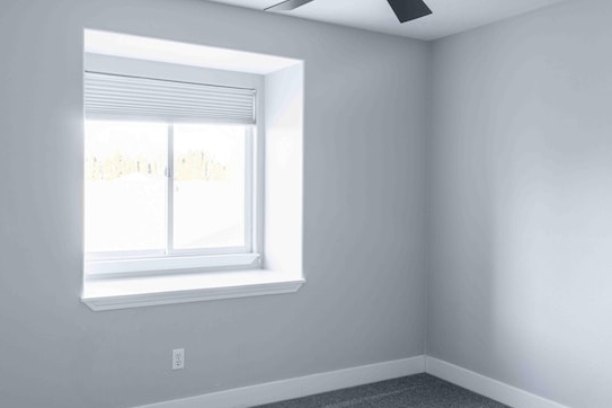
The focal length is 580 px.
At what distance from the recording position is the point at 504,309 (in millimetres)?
3542

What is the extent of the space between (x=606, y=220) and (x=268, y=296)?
1.92 meters

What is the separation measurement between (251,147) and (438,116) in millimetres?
1326

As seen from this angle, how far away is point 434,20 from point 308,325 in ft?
6.73

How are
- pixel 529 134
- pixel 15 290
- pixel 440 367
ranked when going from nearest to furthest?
pixel 15 290
pixel 529 134
pixel 440 367

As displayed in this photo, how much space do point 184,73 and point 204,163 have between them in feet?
2.01

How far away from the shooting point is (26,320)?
2835 mm

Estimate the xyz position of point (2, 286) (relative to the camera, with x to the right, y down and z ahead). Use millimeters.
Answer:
(-1439, 393, 2783)

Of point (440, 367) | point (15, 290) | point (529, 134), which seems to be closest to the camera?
point (15, 290)

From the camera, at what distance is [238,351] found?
3416mm

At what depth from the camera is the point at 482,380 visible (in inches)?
145

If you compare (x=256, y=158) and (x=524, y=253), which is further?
(x=256, y=158)

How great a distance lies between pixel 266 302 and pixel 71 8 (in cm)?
193

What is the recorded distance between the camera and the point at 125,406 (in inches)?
122

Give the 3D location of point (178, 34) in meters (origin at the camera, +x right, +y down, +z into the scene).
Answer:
(-0.70, -0.93, 3.17)

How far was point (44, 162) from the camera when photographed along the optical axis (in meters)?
2.86

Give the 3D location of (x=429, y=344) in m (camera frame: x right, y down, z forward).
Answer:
(0.88, 1.00, 4.11)

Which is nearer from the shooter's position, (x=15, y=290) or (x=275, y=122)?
(x=15, y=290)

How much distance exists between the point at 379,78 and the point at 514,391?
2148 millimetres

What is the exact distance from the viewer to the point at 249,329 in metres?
3.45

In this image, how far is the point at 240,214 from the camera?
4.06 meters

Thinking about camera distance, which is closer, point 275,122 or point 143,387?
point 143,387

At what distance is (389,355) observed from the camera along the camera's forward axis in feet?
13.0
